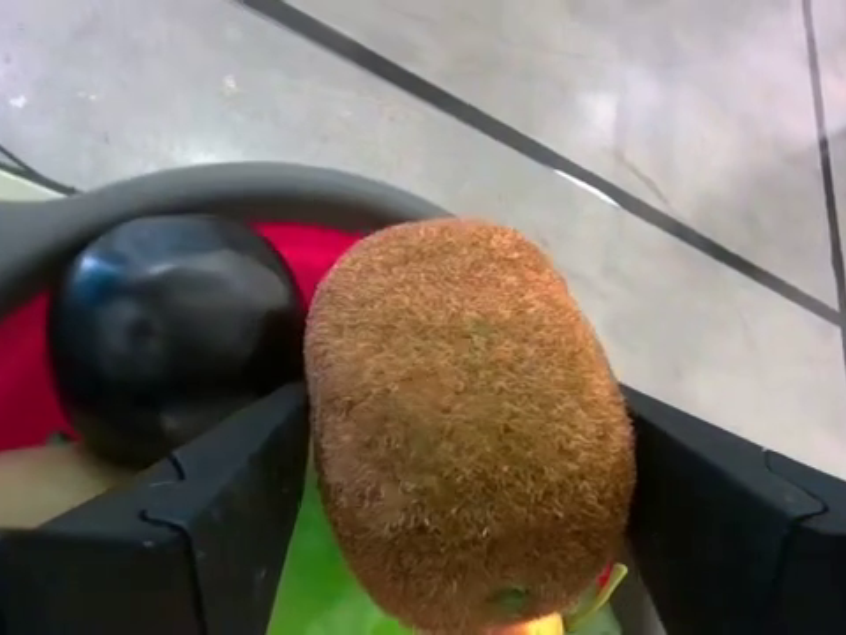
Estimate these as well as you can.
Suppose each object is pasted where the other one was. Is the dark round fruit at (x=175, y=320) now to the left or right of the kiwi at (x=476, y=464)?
right
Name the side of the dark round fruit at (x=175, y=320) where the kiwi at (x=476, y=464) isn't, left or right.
left
